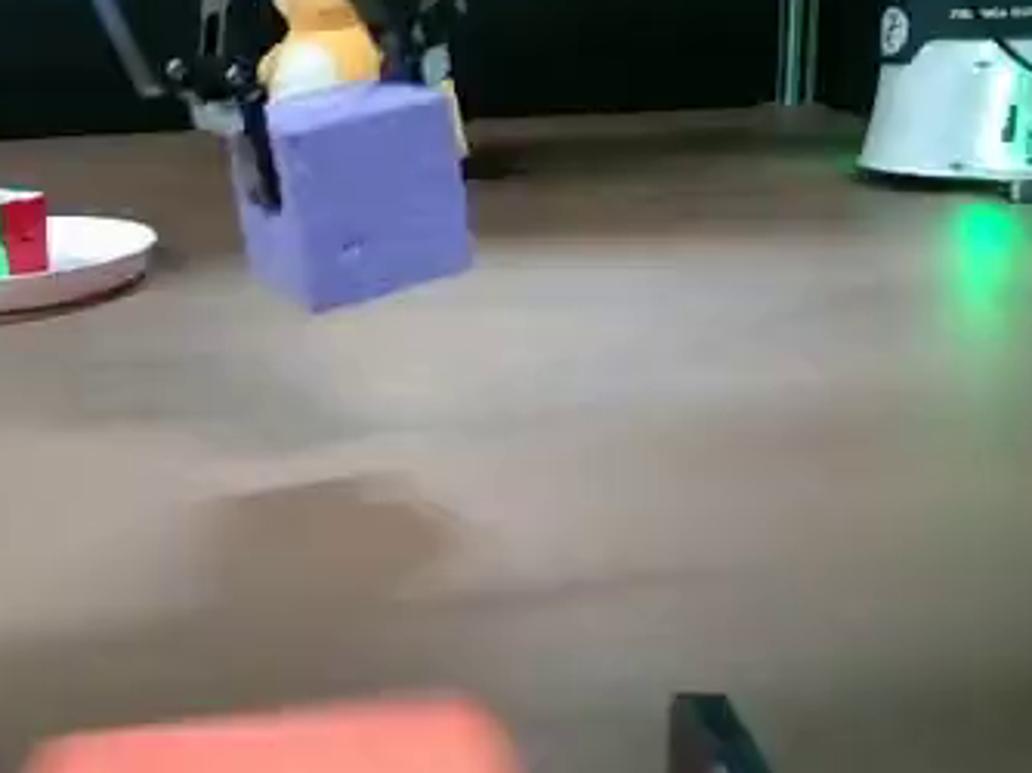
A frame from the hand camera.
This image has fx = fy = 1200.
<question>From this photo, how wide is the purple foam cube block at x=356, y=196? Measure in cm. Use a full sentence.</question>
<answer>A grasp on the purple foam cube block at x=356, y=196 requires a jaw opening of about 6.8cm.</answer>
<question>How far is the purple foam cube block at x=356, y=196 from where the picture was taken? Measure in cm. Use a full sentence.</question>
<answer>The distance between the lens and the purple foam cube block at x=356, y=196 is 34.1cm.</answer>
